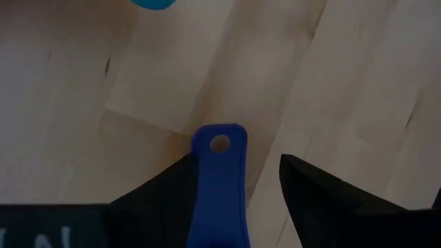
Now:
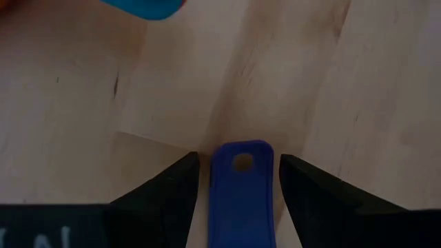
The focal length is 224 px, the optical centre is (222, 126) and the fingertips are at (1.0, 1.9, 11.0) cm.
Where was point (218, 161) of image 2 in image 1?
[198, 142]
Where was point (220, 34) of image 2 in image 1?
[207, 28]
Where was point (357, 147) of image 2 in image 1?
[320, 137]
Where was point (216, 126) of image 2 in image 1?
[198, 110]
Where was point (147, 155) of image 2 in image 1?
[134, 133]
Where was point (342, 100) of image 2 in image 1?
[310, 95]
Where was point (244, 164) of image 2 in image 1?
[221, 145]
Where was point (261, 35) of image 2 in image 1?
[243, 32]
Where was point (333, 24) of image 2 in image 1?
[307, 27]
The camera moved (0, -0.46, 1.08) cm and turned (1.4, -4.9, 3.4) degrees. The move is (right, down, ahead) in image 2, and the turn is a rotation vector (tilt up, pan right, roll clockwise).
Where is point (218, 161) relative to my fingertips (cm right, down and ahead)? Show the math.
Match in image 1: (198, 142)
Lens distortion: small
Without the rotation = (198, 142) rotated by (-1.4, 4.9, -3.4) degrees = (218, 148)
Parallax in y = 148 - 161 = -13 px
Pixels from centre = 148 - 126 = 22 px
Depth = (focal length * move down - pixels from centre * move ahead) / parallax = (224 * (-0.46) - 22 * 1.08) / (-13) = (-103.04 - 23.76) / (-13) = -126.8 / (-13) = 9.8 cm
Right of the camera = (x - centre x) * depth / focal length = (218 - 222) * 9.8 / 224 = -0.2 cm
Down from the camera = (y - centre y) * depth / focal length = (161 - 126) * 9.8 / 224 = 1.5 cm
From the fingertips = (right, down, depth) - fingertips = (-0.2, 1.5, 9.8) - (1.0, 1.9, 11.0) = (-1.2, -0.4, -1.2) cm
If I closed now, would that point be between the fingertips? yes
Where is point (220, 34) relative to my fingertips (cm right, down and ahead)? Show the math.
Match in image 1: (207, 28)
Lens distortion: small
Without the rotation = (207, 28) rotated by (-1.4, 4.9, -3.4) degrees = (221, 35)
Parallax in x = 221 - 220 = 1 px, too small to triangulate
Depth ≈ 9.6 cm
Right of the camera = (x - centre x) * depth / focal length = (220 - 222) * 9.6 / 224 = -0.1 cm
Down from the camera = (y - centre y) * depth / focal length = (34 - 126) * 9.6 / 224 = -3.9 cm
From the fingertips = (right, down, depth) - fingertips = (-0.1, -3.9, 9.6) - (1.0, 1.9, 11.0) = (-1.1, -5.8, -1.4) cm
If I closed now, would that point be between the fingertips? no
